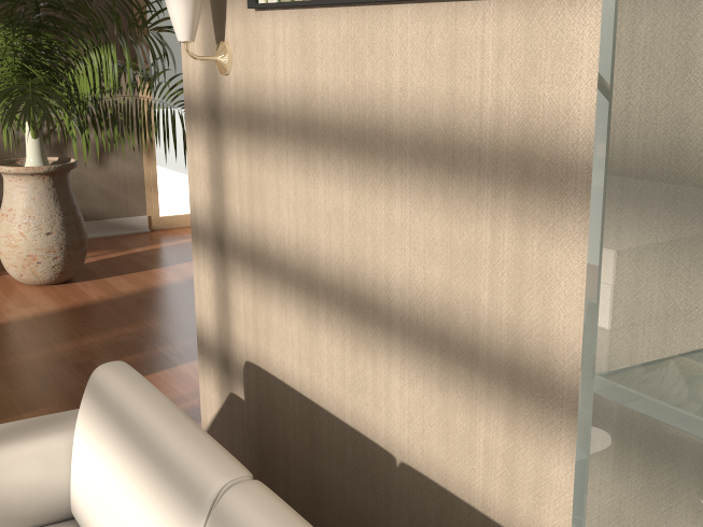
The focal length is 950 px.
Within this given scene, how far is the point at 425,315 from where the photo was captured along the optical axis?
173 cm

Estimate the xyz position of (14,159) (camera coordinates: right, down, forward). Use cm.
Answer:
(-204, -63, 589)

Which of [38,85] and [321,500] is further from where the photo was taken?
[38,85]

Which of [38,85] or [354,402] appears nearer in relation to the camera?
[354,402]

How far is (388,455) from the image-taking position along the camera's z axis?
1.91 metres

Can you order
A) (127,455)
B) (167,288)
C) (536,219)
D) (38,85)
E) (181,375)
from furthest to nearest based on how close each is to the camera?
(167,288) > (38,85) > (181,375) > (127,455) > (536,219)

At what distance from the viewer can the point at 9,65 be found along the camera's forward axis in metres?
5.49

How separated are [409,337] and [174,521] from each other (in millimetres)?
535

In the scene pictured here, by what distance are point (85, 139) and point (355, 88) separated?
13.8 ft

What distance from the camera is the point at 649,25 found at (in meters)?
0.44

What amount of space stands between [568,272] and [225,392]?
147cm

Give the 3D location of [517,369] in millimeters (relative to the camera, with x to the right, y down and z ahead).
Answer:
(267, 170, 1520)

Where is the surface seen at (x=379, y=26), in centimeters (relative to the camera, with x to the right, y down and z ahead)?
(5, -43, 175)

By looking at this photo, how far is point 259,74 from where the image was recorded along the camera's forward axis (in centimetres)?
221

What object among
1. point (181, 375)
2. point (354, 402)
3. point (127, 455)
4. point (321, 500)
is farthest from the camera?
point (181, 375)

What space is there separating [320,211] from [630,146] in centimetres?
160

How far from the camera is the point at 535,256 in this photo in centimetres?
145

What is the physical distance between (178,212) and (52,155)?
1.05 meters

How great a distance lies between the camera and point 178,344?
467 cm

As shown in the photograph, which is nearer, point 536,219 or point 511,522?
point 536,219

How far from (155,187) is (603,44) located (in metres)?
7.15

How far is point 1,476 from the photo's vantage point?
82.7 inches

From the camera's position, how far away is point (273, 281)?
228 centimetres
